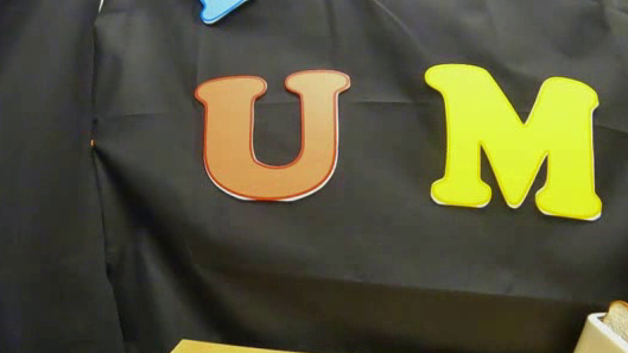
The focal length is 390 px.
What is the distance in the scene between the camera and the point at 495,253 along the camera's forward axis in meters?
0.61

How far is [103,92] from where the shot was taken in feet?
2.56

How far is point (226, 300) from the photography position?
2.300ft

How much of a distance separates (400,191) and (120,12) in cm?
82.0

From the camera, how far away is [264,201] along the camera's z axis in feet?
2.32

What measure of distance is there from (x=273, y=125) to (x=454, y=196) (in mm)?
359

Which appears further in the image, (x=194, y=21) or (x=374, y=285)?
(x=194, y=21)

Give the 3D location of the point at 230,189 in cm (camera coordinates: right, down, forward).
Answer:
(-16.0, 2.7, 71.9)

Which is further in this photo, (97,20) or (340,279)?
(97,20)

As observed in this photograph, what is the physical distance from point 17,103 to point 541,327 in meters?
1.19

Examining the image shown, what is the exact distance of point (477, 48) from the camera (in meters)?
0.60

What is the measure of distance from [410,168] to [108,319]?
78.7 centimetres

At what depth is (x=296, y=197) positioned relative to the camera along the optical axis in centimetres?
69.4

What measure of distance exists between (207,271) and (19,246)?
420mm

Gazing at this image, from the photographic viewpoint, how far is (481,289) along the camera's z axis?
2.002 ft

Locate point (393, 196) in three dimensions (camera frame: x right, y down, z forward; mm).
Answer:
(140, 35, 658)

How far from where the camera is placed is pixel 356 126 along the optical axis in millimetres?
684

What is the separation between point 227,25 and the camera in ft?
2.50

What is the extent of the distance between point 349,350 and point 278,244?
0.28 meters

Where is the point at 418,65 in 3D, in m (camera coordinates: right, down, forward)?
(0.194, -0.234, 0.645)
